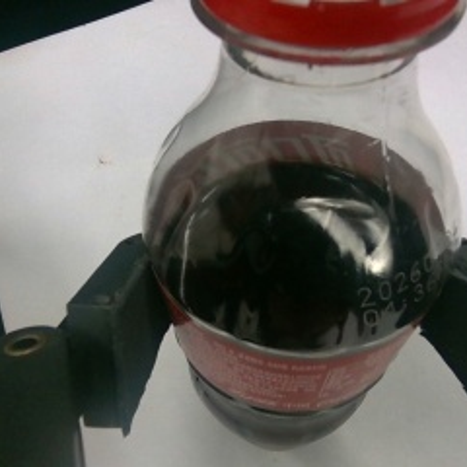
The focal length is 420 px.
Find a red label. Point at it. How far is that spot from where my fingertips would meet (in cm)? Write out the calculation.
Where the fingertips would meet: pixel (287, 265), depth ≈ 11.2 cm
Red label: pixel (281, 384), depth ≈ 8.1 cm
Forward = object depth − fingertip depth = 8.1 − 11.2 = -3.1 cm
Right of the fingertips ≈ -0.4 cm
Down from the fingertips ≈ 2.0 cm
Total distance = √(forward² + right² + down²) = √((-3.1)² + (-0.4)² + 2.0²) = 3.7 cm
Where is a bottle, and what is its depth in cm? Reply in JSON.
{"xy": [302, 220], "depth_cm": 6.7}
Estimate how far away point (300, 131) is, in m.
0.064
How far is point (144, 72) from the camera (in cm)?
34.1
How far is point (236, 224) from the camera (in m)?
0.069
